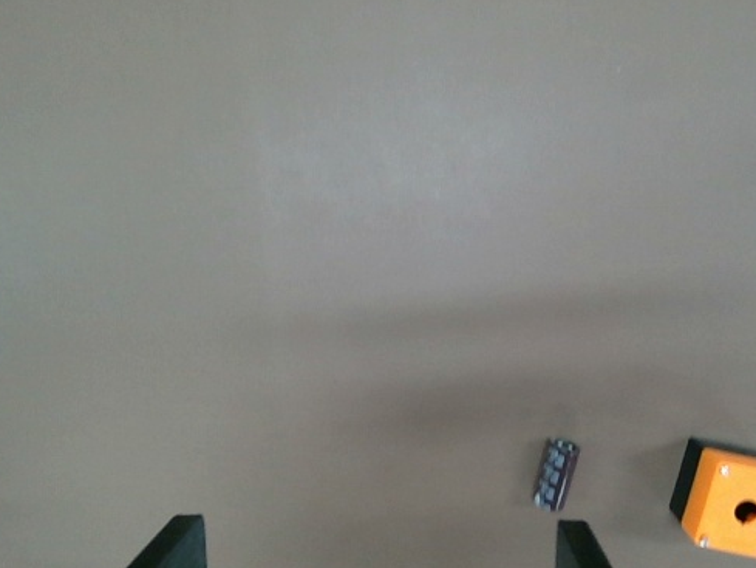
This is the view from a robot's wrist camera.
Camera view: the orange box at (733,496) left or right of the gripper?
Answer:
Right
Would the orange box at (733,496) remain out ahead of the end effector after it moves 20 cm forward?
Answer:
Yes
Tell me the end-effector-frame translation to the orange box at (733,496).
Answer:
Right by 27.4 cm, down by 13.0 cm and forward by 32.3 cm
